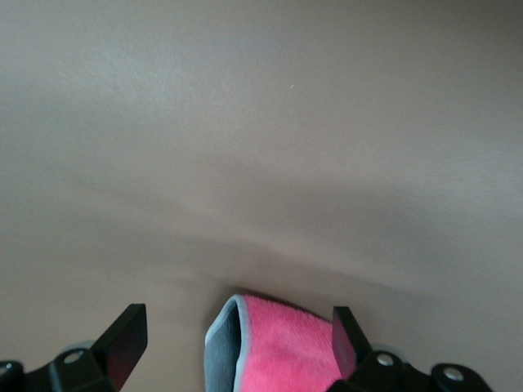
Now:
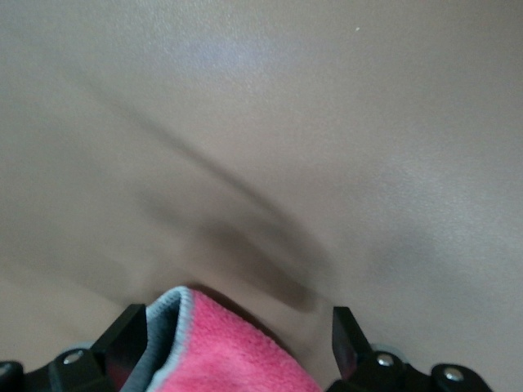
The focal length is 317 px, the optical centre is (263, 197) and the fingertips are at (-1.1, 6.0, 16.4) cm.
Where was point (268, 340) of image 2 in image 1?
[306, 314]
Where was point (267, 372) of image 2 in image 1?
[313, 336]
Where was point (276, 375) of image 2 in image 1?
[320, 336]
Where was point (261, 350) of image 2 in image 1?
[303, 322]
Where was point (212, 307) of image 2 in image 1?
[259, 302]
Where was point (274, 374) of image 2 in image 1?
[318, 336]
